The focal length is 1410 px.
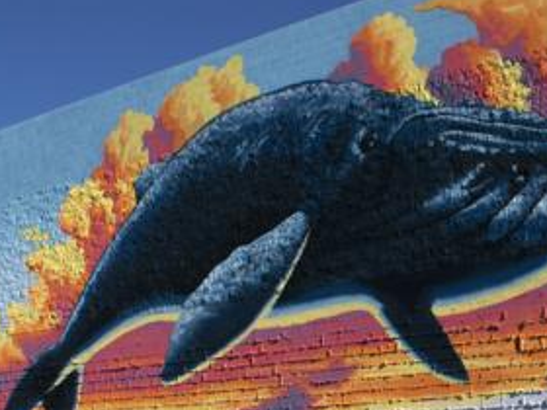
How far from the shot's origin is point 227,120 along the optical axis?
18.0 metres

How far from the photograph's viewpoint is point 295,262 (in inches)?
649

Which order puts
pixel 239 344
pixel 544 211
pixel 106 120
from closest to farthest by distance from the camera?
pixel 544 211, pixel 239 344, pixel 106 120

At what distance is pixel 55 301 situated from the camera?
2029 centimetres

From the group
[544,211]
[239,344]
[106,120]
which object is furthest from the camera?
[106,120]

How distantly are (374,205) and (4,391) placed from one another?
25.7 ft

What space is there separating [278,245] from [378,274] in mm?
1760

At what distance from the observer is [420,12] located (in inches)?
624

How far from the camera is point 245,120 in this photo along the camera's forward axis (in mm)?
17726

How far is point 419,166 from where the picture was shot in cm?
1538

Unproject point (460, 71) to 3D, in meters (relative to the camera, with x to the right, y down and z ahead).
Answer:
(2.02, -1.44, 15.24)

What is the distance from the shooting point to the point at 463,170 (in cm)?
1490

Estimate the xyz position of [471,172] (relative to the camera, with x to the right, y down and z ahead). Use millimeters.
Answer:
(2087, -339, 14808)

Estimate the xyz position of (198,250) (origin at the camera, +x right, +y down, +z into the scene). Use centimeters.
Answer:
(-95, 58, 1791)

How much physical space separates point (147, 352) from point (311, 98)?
4097 millimetres

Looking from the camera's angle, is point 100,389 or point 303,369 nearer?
point 303,369

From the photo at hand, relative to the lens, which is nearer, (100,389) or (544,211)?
(544,211)

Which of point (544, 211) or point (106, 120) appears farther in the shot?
point (106, 120)

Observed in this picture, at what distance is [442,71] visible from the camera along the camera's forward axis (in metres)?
15.4

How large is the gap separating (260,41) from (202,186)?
1980 mm

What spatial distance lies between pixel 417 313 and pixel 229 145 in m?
4.03

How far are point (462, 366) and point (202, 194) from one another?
4.99m

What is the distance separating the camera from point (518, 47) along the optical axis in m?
14.7
